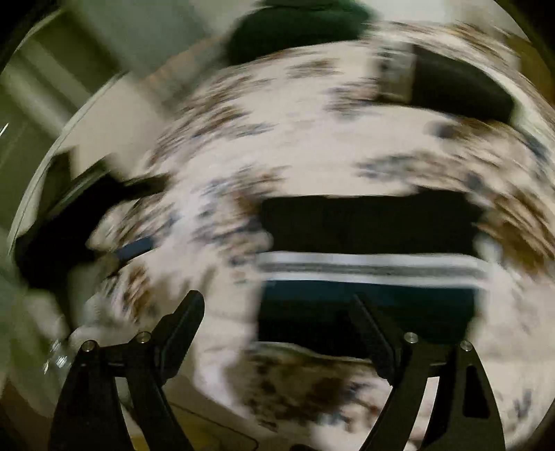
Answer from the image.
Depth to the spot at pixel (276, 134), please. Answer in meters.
0.237 meters
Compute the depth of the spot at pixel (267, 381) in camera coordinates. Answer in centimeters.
13.3 centimeters
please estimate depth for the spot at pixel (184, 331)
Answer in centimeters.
7.8 centimeters
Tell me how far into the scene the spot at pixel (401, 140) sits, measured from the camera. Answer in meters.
0.160 meters
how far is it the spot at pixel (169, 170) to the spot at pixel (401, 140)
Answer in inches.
13.9 inches
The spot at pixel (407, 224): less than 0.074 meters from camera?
nope
